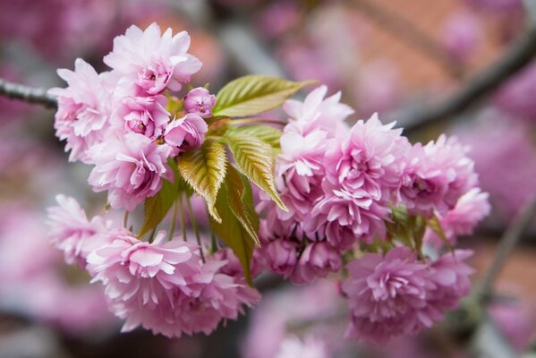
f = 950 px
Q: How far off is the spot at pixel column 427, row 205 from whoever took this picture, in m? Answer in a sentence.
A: Its depth is about 0.450 metres.
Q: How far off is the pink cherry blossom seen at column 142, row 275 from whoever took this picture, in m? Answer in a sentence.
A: Its depth is about 0.422 metres.
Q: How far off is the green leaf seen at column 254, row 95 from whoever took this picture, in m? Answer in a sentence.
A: Its depth is about 0.483 metres.
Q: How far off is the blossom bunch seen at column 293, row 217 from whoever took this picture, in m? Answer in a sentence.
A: Its depth is about 0.447 metres.
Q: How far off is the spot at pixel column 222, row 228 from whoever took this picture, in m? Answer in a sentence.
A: Its depth is about 0.436 metres.
